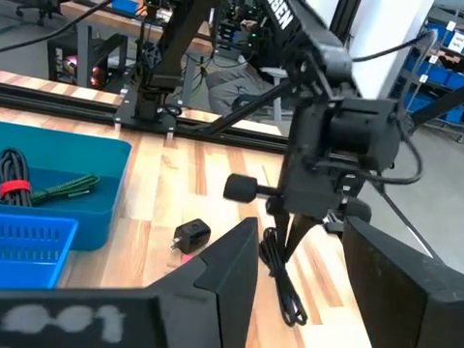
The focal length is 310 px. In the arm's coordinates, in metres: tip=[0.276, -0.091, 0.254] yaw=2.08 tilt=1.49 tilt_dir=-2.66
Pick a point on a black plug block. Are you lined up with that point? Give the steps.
Black plug block: at (192, 233)
Going straight down, the gripper lands: below the picture
Offset right in the picture ≈ -0.061 m
Offset up in the picture ≈ 0.258 m
Picture right, in the arm's axes = (cos(yaw), sin(yaw)) = (cos(2.08), sin(2.08)) = (-0.487, 0.873)
Picture up, in the arm's axes = (-sin(yaw), cos(yaw)) = (-0.873, -0.487)
Move = offset right · picture right + offset up · picture up = -0.061 · (-0.487, 0.873) + 0.258 · (-0.873, -0.487) = (-0.196, -0.179) m
New position = tip + move = (0.276, -0.091) + (-0.196, -0.179) = (0.080, -0.270) m
Distance to move = √((-0.196)² + (-0.179)²) = 0.265 m
Lined up (within 0.02 m)? 0.265 ≥ 0.02, so no
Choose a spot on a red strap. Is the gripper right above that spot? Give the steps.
Red strap: at (13, 185)
Going straight down, the gripper lands: below the picture
Offset right in the picture ≈ -0.286 m
Offset up in the picture ≈ 0.250 m
Picture right, in the arm's axes = (cos(yaw), sin(yaw)) = (cos(2.08), sin(2.08)) = (-0.487, 0.873)
Picture up, in the arm's axes = (-sin(yaw), cos(yaw)) = (-0.873, -0.487)
Move = offset right · picture right + offset up · picture up = -0.286 · (-0.487, 0.873) + 0.250 · (-0.873, -0.487) = (-0.079, -0.371) m
New position = tip + move = (0.276, -0.091) + (-0.079, -0.371) = (0.197, -0.462) m
Distance to move = √((-0.079)² + (-0.371)²) = 0.379 m
Lined up (within 0.02 m)? 0.379 ≥ 0.02, so no
